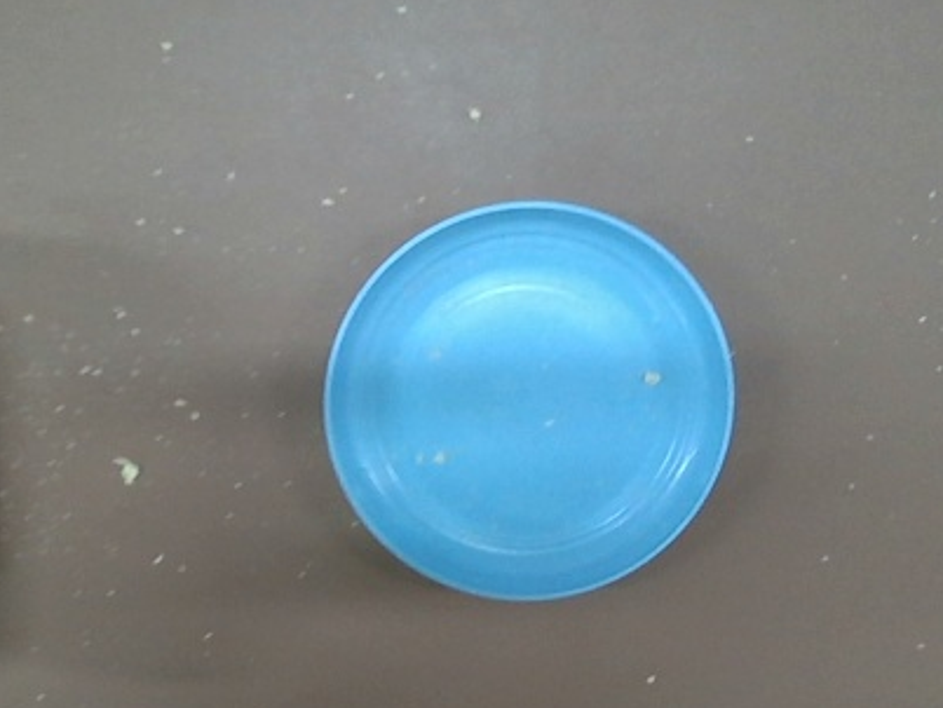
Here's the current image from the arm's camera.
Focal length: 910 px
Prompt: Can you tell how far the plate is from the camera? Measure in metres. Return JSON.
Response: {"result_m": 0.461}

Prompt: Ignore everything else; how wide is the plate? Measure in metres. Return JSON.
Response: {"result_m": 0.199}

